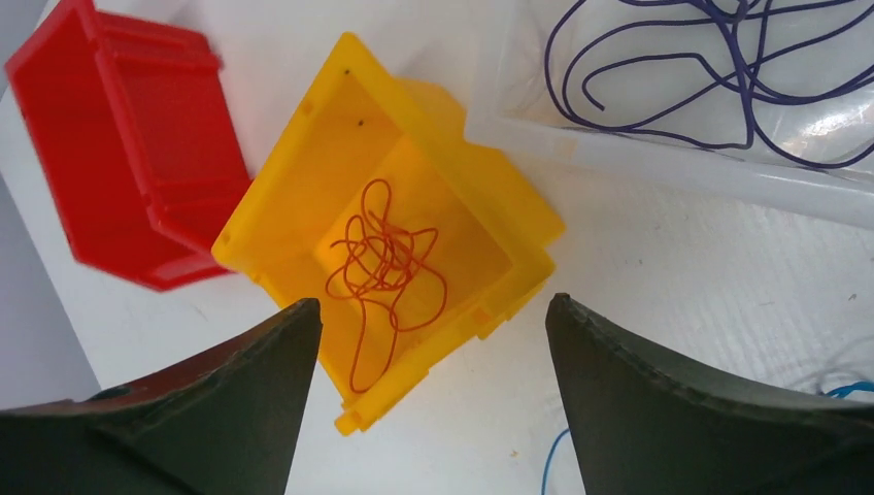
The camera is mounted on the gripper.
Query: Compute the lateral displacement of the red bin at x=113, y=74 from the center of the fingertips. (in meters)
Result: 0.180 to the left
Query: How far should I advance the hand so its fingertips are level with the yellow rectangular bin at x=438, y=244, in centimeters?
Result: 8.4
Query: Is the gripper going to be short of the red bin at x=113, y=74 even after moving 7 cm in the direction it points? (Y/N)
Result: Y
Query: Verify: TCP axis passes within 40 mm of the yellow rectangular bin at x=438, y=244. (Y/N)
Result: N
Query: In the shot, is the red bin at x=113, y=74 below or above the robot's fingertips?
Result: above
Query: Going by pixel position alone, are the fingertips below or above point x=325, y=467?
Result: above
